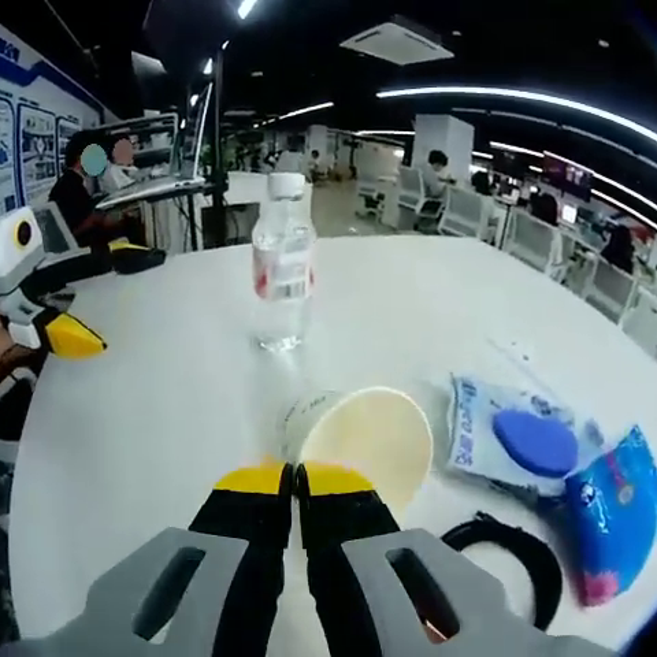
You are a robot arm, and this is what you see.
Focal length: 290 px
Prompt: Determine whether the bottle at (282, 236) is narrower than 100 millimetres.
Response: Yes.

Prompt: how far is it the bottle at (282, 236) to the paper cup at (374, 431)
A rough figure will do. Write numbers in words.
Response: One hundred seventy-eight millimetres.

